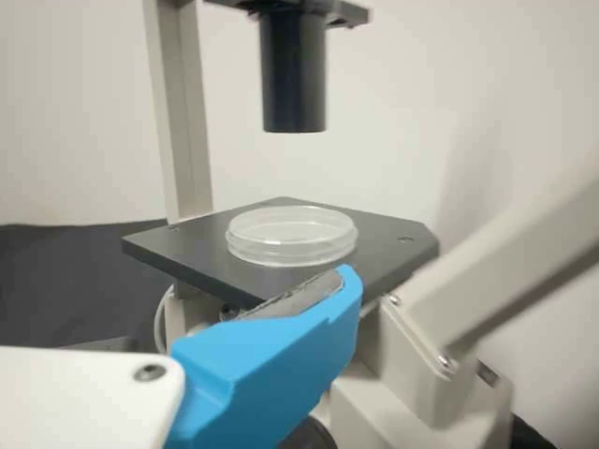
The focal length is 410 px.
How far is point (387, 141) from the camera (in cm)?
46.9
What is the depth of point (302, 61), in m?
0.26
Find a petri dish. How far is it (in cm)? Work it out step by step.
Pixel: (284, 236)
Edges: (226, 236), (357, 236)
Size in the image = 357 - 226 = 131 px
Actual size ~ 8.8 cm
Depth = focal length * actual size / size in the image = 410 * 8.8 / 131 = 27.5 cm
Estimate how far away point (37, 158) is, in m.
0.93
